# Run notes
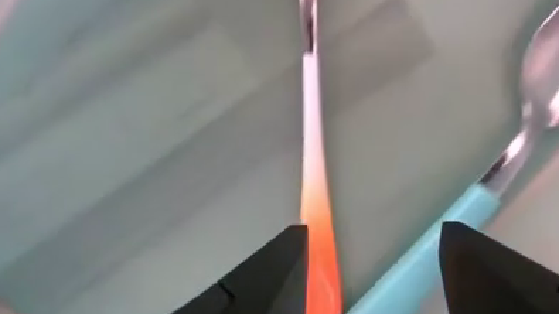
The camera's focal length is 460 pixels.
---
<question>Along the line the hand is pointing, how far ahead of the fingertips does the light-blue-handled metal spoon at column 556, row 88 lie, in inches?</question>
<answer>1.7 inches</answer>
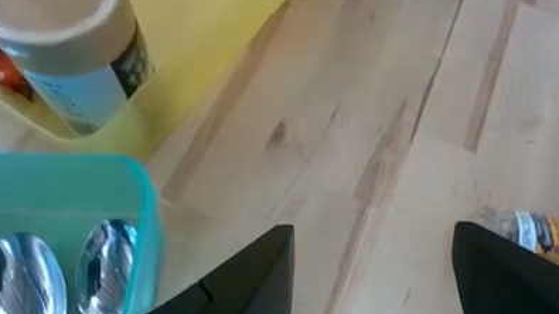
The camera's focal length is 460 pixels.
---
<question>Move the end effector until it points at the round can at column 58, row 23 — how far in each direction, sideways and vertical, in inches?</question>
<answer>4.9 inches left and 1.8 inches up</answer>
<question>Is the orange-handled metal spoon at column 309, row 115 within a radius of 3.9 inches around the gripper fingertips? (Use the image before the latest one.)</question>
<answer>yes</answer>
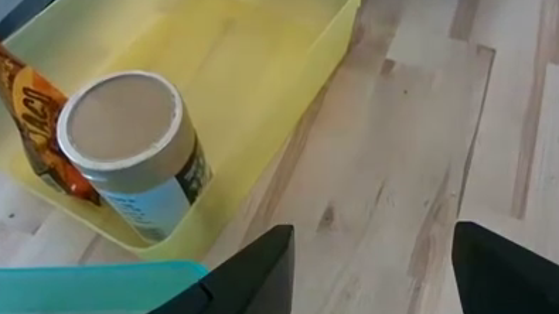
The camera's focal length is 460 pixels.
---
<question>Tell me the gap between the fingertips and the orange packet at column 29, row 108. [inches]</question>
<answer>9.3 inches</answer>
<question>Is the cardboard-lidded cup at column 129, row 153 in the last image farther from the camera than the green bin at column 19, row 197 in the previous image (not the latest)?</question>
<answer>no</answer>
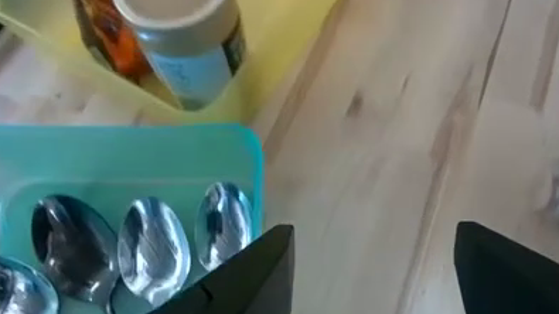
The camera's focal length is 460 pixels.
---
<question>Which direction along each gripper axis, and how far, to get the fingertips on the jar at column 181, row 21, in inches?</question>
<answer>3.3 inches left, 1.7 inches up and 5.2 inches forward</answer>
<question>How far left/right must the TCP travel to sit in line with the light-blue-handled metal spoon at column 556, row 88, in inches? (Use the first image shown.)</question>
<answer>2.3 inches right</answer>
